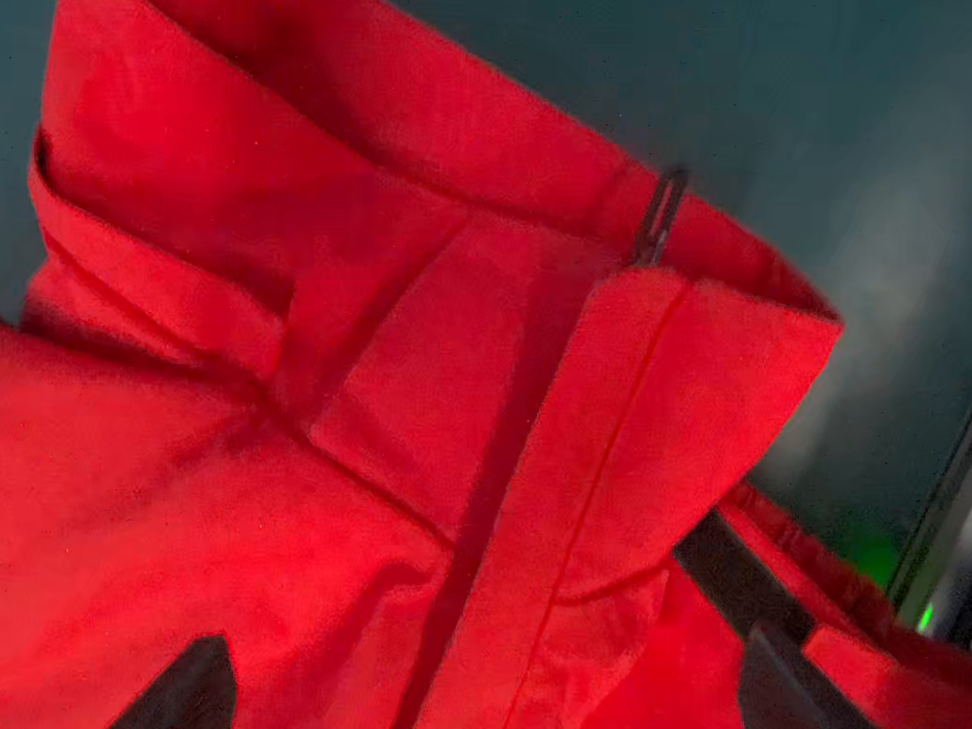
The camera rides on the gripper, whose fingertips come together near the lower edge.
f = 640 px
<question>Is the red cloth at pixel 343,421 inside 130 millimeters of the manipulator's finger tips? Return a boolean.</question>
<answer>true</answer>
